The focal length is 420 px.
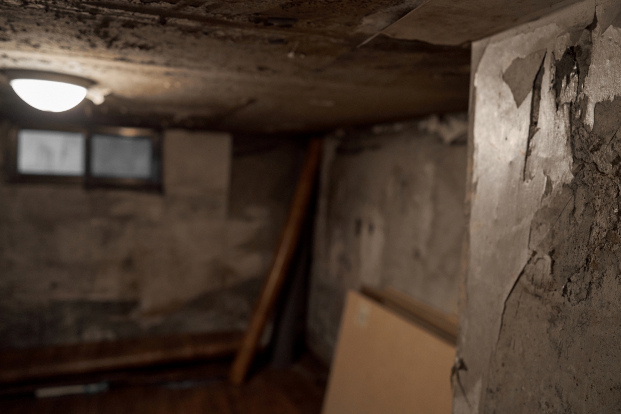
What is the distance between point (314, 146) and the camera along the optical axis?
3.99 m

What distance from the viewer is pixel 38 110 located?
2925 mm

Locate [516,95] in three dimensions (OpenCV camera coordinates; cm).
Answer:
(48, -26, 99)

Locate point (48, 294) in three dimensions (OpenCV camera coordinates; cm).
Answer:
(-226, 75, 363)

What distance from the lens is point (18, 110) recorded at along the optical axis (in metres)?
2.92

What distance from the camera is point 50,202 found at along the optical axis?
3556 mm

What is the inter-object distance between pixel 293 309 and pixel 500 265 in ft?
10.3

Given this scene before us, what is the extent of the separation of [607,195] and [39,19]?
4.61ft

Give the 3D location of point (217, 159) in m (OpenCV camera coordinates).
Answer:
(-0.88, -0.45, 3.98)

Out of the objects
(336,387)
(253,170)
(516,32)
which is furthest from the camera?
(253,170)

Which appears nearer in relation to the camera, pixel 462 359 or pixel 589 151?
pixel 589 151

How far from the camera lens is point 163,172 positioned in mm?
3836

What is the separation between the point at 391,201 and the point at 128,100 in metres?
1.85

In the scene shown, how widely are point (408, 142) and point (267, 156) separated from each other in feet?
5.56

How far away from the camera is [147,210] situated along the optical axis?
384cm

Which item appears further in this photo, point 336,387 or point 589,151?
point 336,387

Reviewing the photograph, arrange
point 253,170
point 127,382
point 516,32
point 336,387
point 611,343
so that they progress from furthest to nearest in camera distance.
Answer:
point 253,170
point 127,382
point 336,387
point 516,32
point 611,343

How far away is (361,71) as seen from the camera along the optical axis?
5.11 ft

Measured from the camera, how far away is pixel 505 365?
3.31 feet

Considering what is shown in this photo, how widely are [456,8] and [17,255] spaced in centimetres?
389

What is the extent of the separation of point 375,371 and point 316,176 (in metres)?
1.97

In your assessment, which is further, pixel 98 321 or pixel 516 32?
pixel 98 321

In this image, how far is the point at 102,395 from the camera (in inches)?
132
